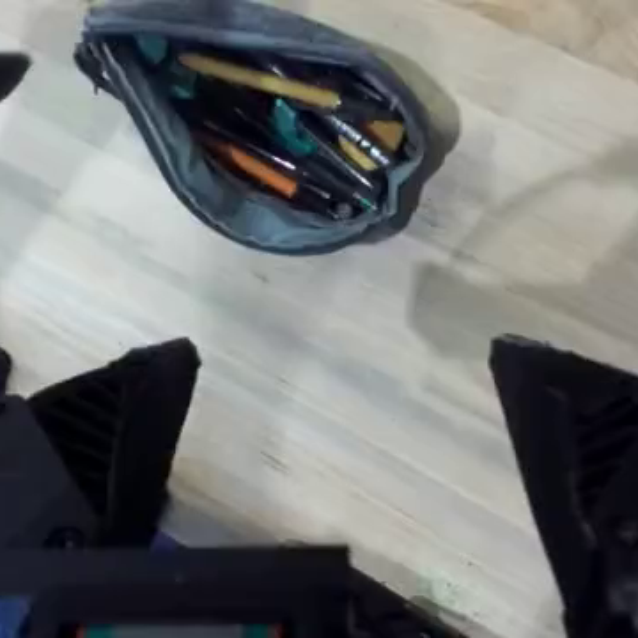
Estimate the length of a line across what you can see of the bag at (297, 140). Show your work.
Actual span: about 22.3 cm
Opposite edges: (79, 47), (418, 192)
Apparent span = sqrt((418 - 79)^2 + (192 - 47)^2) = 369 px
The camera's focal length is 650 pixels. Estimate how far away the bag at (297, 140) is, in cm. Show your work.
Distance from the camera = focal length * actual span / apparent span = 650 * 22.3 / 369 = 39.3 cm
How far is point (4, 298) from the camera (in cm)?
54.2
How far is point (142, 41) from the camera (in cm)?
40.2
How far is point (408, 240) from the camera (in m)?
0.426
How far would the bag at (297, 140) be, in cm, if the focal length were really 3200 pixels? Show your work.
Distance from the camera = focal length * actual span / apparent span = 3200 * 22.3 / 369 = 193.4 cm
